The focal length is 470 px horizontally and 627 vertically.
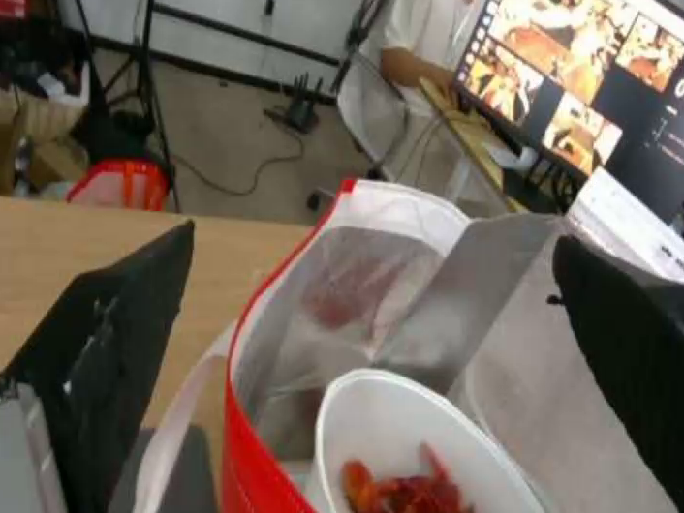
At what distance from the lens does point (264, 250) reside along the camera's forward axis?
0.701 metres

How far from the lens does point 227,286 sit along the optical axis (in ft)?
2.041

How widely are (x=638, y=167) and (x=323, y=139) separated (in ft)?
6.441

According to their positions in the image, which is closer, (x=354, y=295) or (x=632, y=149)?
(x=354, y=295)

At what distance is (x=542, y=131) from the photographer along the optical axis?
118.9 cm

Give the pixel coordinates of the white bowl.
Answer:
[413, 444]

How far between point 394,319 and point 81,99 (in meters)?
2.069

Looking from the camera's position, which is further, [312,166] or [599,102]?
[312,166]

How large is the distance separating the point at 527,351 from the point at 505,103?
3.071 feet

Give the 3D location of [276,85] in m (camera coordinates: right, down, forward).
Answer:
(-0.411, -0.809, 2.948)

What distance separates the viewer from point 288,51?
9.402ft

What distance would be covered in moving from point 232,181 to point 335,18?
1.190 metres

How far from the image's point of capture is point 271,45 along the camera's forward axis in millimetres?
2792

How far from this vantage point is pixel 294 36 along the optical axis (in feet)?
9.456

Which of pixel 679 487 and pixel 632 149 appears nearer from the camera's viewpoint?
pixel 679 487

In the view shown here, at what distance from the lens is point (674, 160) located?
114.2cm

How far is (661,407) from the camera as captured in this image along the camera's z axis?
0.090m

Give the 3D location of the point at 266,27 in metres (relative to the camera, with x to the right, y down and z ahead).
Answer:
(-0.448, -1.029, 2.792)
